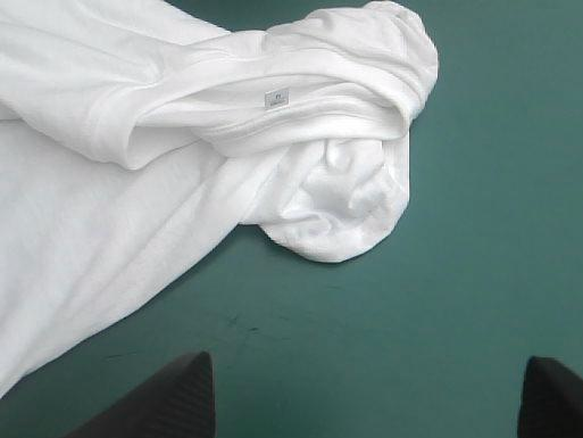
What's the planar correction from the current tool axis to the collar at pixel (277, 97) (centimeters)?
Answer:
It's 5.6 cm left and 3.5 cm up.
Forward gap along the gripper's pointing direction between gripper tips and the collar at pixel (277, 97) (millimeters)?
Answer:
The collar at pixel (277, 97) is 266 mm ahead.
